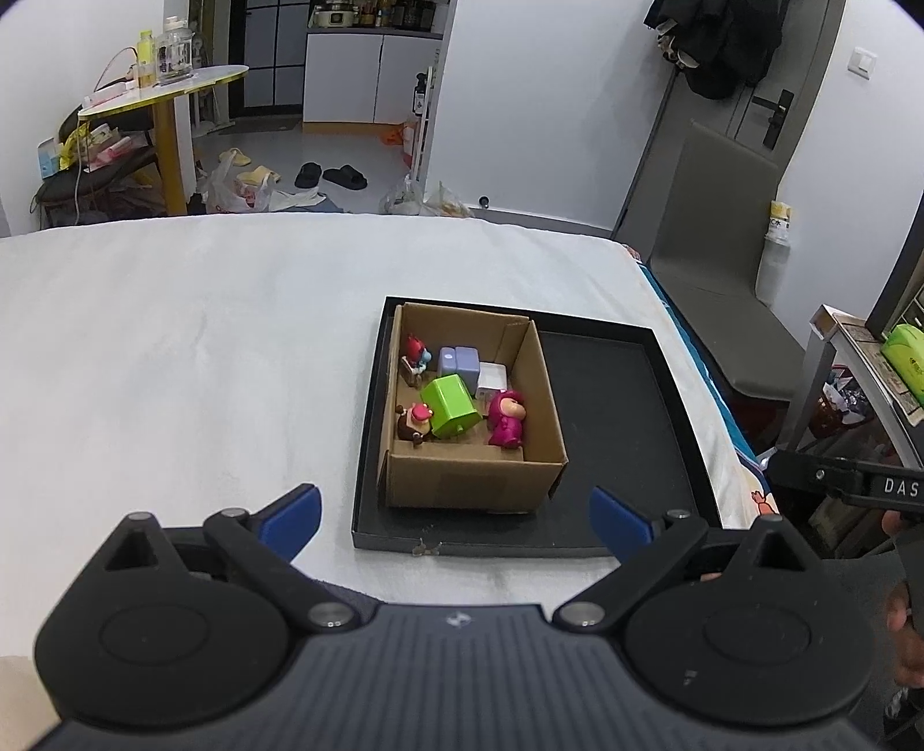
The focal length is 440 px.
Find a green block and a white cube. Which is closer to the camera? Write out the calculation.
Green block: pixel (444, 394), depth ≈ 43.4 cm
White cube: pixel (492, 376), depth ≈ 49.8 cm
Comparison: 43.4 < 49.8
Closer: green block
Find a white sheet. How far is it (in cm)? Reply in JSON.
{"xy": [168, 356], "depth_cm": 48.4}
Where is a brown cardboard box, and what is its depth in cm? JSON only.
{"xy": [457, 473], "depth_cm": 34.8}
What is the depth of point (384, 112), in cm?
226.3
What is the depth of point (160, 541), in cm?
7.2
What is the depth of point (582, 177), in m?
1.608
